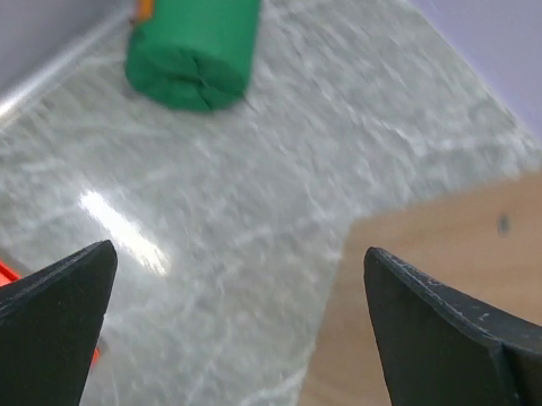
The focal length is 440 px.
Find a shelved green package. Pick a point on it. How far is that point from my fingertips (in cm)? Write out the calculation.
Where the fingertips would meet: at (237, 255), depth ≈ 14.9 cm
Shelved green package: at (192, 39), depth ≈ 35.2 cm
Ahead = object depth - fingertip depth = 35.2 - 14.9 = 20.3 cm
Right of the fingertips ≈ -4.4 cm
Down from the fingertips ≈ -14.8 cm
Total distance = √(ahead² + right² + down²) = √(20.3² + (-4.4)² + (-14.8)²) = 25.5 cm
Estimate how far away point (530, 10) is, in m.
0.492
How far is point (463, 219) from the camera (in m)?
0.318
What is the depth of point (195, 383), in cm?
40.3
